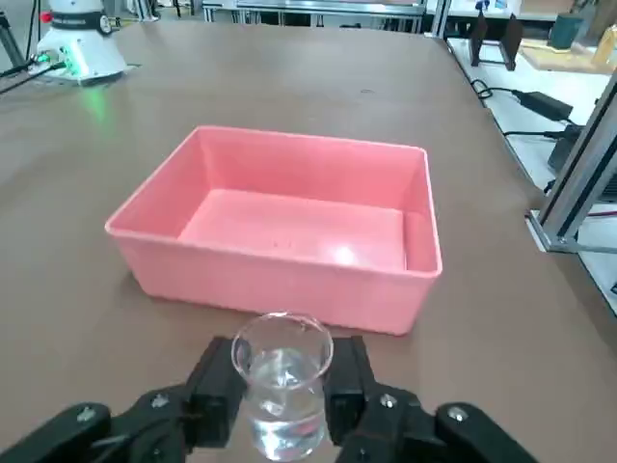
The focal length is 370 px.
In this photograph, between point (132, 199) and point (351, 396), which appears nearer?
point (351, 396)

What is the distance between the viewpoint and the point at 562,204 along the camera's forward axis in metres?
0.485

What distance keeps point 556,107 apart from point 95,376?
3.263 feet

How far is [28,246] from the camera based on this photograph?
1.574 ft

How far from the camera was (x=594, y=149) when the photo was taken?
43.2 centimetres

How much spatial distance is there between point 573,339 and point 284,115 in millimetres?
657

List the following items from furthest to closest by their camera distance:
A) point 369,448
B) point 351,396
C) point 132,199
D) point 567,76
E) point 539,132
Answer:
point 567,76, point 539,132, point 132,199, point 351,396, point 369,448

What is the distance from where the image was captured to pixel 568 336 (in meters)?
0.397

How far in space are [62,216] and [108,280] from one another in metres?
0.167

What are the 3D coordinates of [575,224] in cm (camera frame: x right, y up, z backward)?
(35.3, 1.5, -49.4)

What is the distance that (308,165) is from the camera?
1.752 feet

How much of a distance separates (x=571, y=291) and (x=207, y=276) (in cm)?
42.3

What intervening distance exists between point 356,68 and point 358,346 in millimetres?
1089

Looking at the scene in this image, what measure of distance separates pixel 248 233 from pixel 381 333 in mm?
221

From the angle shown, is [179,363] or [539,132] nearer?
[179,363]

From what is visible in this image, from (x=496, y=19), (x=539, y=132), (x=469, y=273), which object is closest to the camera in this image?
(x=469, y=273)

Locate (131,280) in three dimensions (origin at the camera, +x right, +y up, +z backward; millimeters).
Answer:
(-213, -53, -440)

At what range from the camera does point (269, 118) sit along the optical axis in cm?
80.0

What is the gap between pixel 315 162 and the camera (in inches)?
20.85

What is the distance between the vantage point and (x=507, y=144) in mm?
742

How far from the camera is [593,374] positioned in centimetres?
36.3

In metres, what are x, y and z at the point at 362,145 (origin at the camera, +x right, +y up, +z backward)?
(0.068, 0.121, -0.502)

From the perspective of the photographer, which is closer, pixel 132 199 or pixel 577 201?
pixel 132 199
